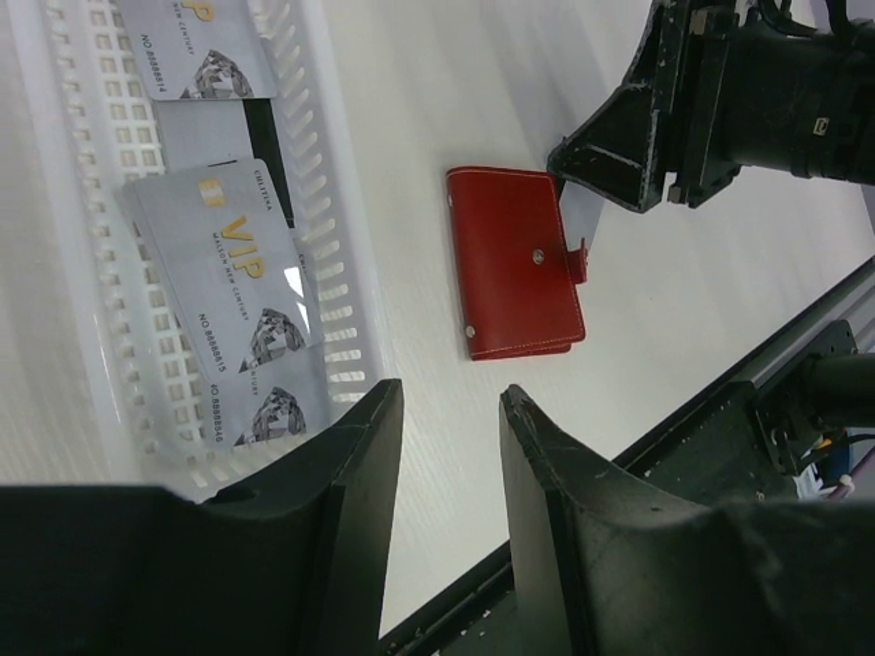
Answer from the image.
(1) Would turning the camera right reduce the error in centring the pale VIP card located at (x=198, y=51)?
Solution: No
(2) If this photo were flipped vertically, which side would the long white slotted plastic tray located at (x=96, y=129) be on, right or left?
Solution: Left
